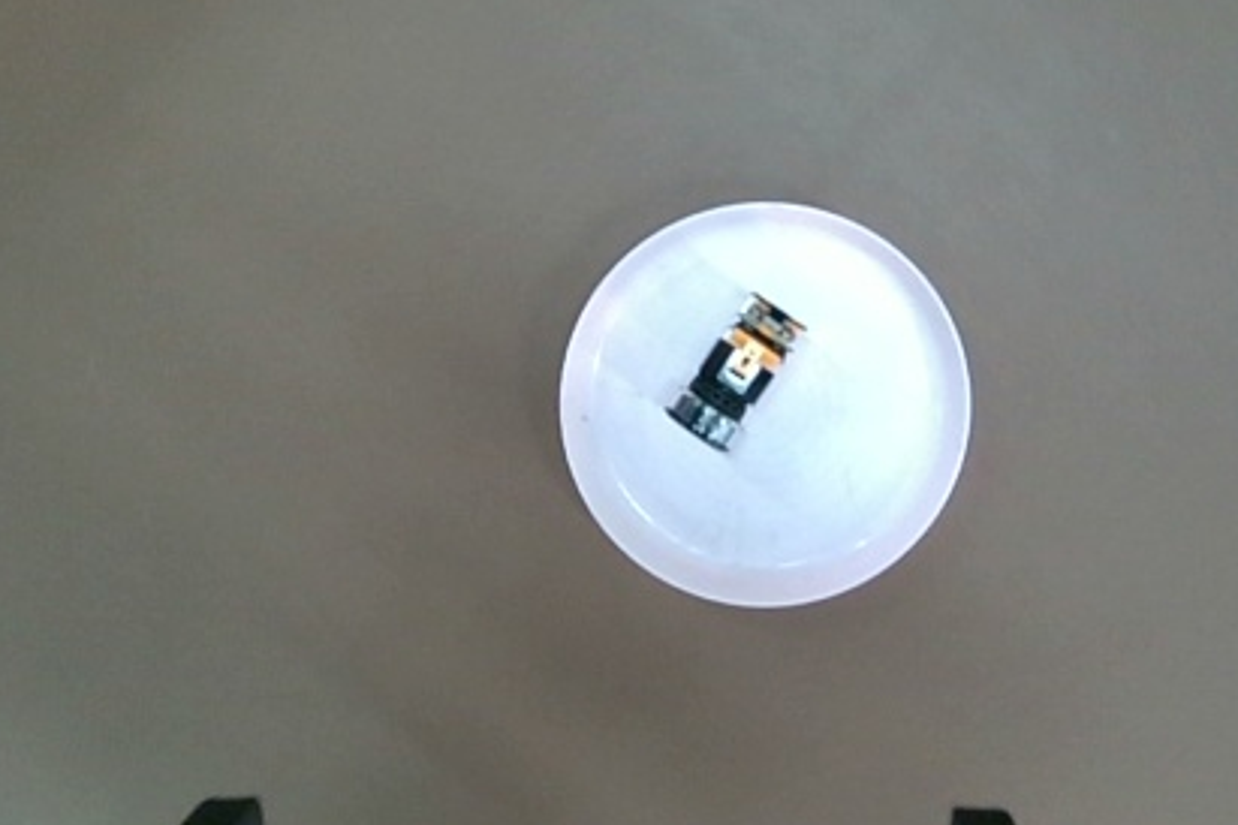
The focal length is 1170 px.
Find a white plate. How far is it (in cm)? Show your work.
Location: (838, 474)
Opposite edges: (561, 404), (968, 404)
Apparent size = 968 − 561 = 407 px
Real size ≈ 18.5 cm
Depth = focal length × real size ÷ apparent size = 1170 × 18.5 ÷ 407 = 53.2 cm
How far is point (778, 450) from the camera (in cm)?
54.3
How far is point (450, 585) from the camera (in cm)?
57.1
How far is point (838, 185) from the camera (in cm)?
52.6
